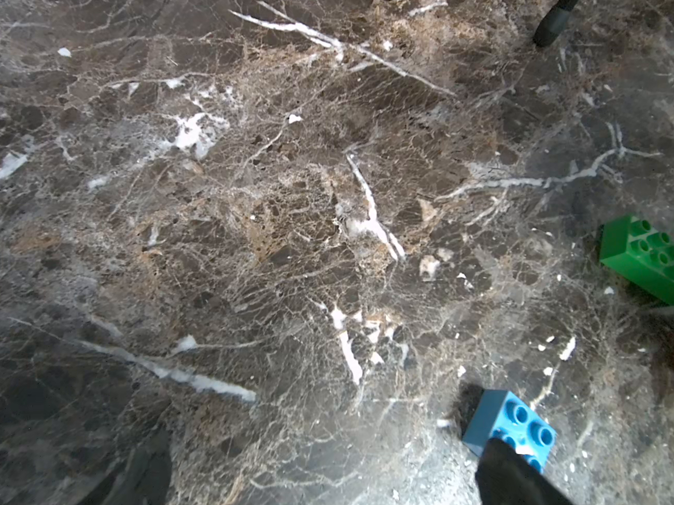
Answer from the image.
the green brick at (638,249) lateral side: right
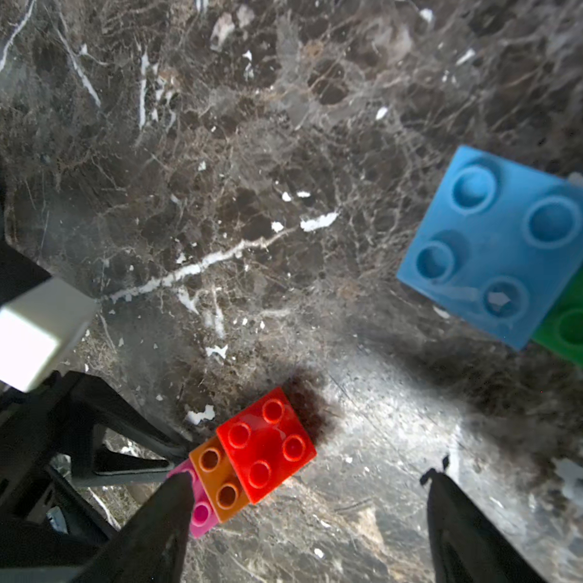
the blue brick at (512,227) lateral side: right
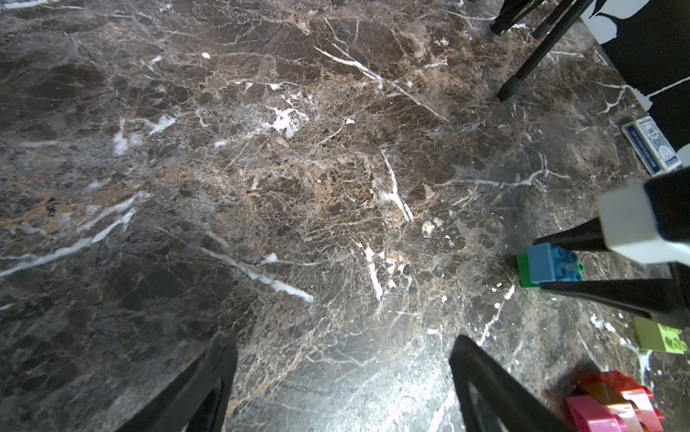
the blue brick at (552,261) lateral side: right
